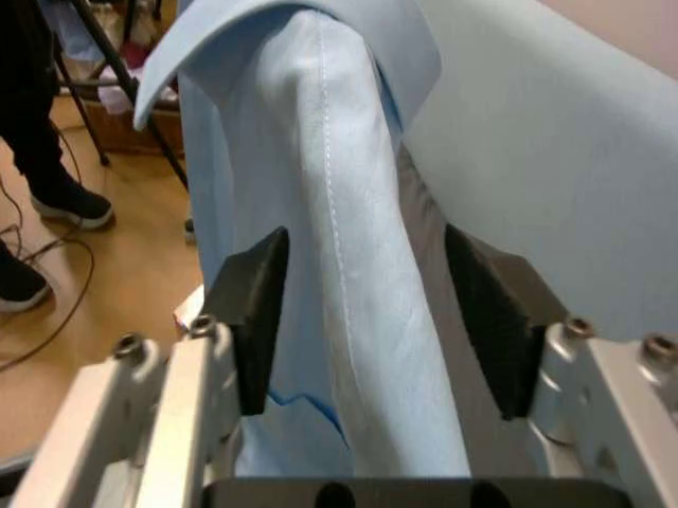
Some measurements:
So how far away from us is point (550, 194) in this picture in cm? Use a full sentence.
Point (550, 194) lies at roughly 63 cm from the camera.

Work out how far point (455, 82) is from the camera's viewpoint. Measure in cm. Use a full sentence.
The camera is separated from point (455, 82) by 83 cm.

Which of point (648, 112) and point (39, 194) is the camera farther from? Use a full sentence.
Given point (648, 112) and point (39, 194), the farther one from the lens is point (39, 194).

How much distance separates the camera from point (65, 271) in cm? Use a full sentence.
Point (65, 271) appears at a camera distance of 121 cm.

how far away is point (49, 257) from the camera in this shot
Measure in cm. Use a full sentence.
By my estimate, point (49, 257) is 123 cm from the camera.

Distance of point (82, 58) from the lens in cm? Use a full sentence.
The picture puts point (82, 58) at a depth of 163 cm.

